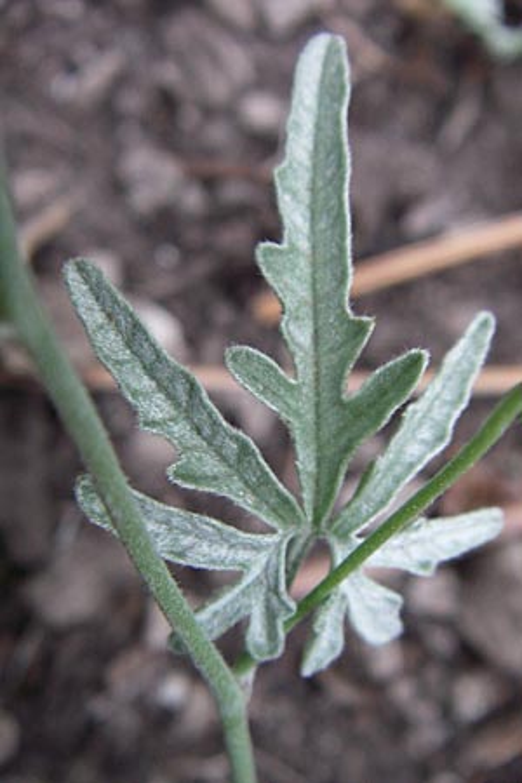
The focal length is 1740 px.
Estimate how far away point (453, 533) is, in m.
0.139
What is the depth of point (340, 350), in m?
0.128
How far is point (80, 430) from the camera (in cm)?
11.5
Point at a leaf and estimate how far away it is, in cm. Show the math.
Location: (296, 406)
Edge pixels: (307, 672), (312, 40)
Size in the image = sqrt((312 - 307)^2 + (672 - 40)^2) = 632 px
Actual size: about 4.7 cm
Depth = focal length * actual size / size in the image = 1740 * 4.7 / 632 = 12.9 cm
